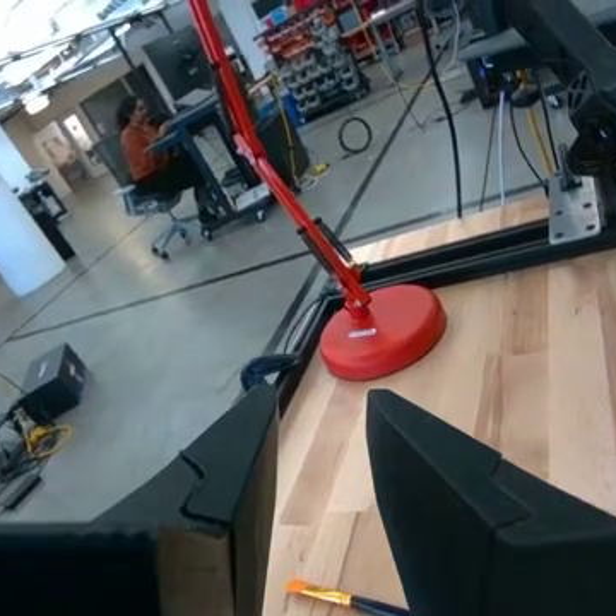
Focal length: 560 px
what's the side-to-side gap from the fingers to the workstation at <519, 385>
Give it in cm.
Answer: Right: 20.4 centimeters
What's the depth to the workstation at <519, 385>? Give it in cm.
Answer: 48.0 centimeters
